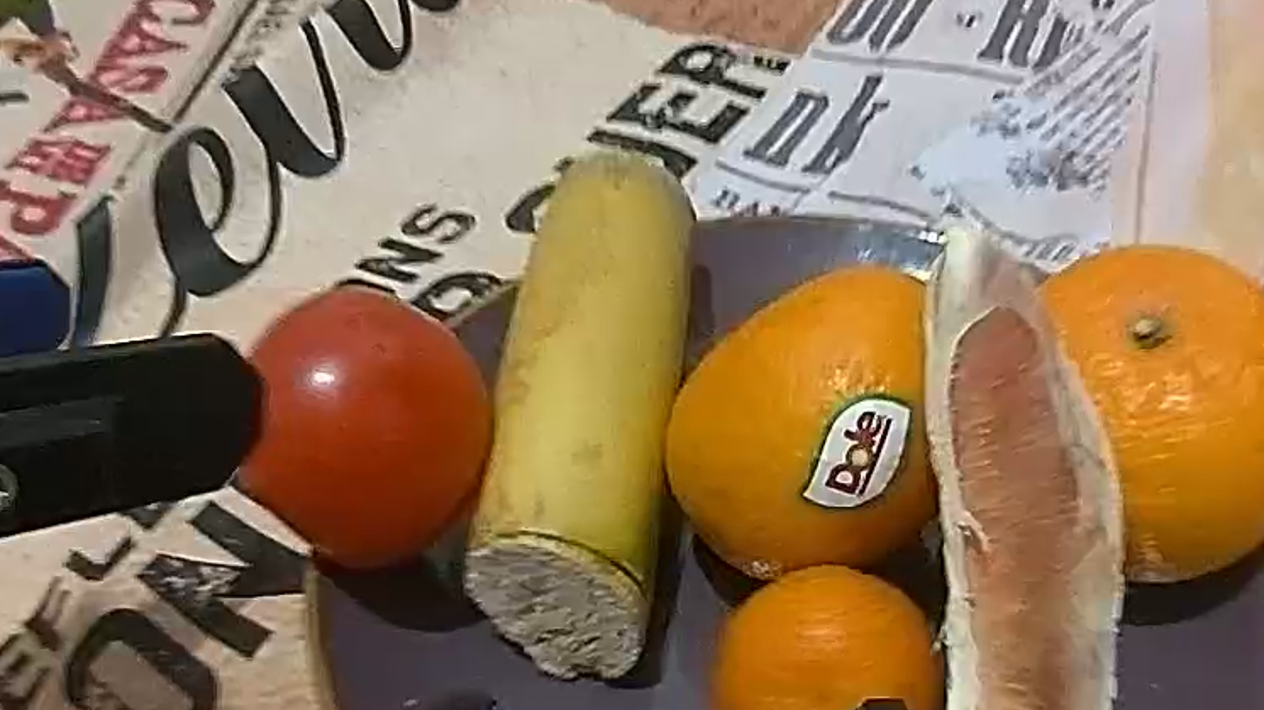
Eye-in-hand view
Horizontally in the image, the yellow cylinder-shaped fruit seen at (x=592, y=353) is, relative to the tomato seen at (x=375, y=436), to the right.
Horizontally in the image, the yellow cylinder-shaped fruit seen at (x=592, y=353) is, relative to the orange seen at (x=1193, y=368), to the left.
